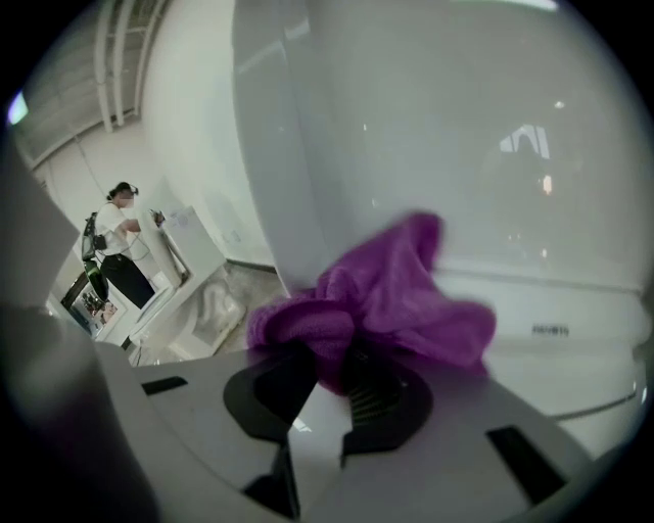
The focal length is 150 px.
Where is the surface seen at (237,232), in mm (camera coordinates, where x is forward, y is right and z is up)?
(1035, -683, 224)

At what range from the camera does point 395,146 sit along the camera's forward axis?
0.248 feet

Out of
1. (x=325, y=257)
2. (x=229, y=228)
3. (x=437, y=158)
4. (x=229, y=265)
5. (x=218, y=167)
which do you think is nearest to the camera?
(x=437, y=158)

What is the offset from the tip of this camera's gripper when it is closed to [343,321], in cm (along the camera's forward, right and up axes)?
(-1.5, 1.6, 1.6)

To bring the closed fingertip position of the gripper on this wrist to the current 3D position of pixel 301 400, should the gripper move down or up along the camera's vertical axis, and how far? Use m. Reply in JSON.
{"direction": "down", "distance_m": 0.037}

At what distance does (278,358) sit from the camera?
0.072 m

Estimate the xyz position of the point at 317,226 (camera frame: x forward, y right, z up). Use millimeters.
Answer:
(124, -10, 30)

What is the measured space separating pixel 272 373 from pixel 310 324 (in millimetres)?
34

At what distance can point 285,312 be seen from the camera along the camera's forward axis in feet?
0.293

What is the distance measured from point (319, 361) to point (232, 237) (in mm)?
1329

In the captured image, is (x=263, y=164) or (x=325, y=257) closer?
(x=263, y=164)

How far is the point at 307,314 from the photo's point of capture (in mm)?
91

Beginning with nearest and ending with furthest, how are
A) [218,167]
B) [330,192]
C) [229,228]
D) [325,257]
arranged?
[330,192] < [325,257] < [218,167] < [229,228]

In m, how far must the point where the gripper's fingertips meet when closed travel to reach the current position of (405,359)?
0.060

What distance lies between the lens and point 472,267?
8.3 centimetres

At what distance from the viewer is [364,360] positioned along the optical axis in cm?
7.7

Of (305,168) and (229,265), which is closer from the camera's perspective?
(305,168)

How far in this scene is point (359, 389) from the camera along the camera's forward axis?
0.081 m

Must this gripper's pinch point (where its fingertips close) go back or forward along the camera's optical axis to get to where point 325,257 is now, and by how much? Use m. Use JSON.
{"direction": "forward", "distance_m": 0.030}

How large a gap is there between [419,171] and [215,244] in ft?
2.866

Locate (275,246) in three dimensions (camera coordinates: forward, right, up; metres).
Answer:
(0.097, -0.035, 0.010)

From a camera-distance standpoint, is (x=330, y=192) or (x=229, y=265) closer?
(x=330, y=192)

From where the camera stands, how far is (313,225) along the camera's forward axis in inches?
4.74

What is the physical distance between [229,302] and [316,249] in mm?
1010

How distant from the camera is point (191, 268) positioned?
583 millimetres

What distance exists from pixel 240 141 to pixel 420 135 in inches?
3.98

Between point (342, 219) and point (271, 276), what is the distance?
1166mm
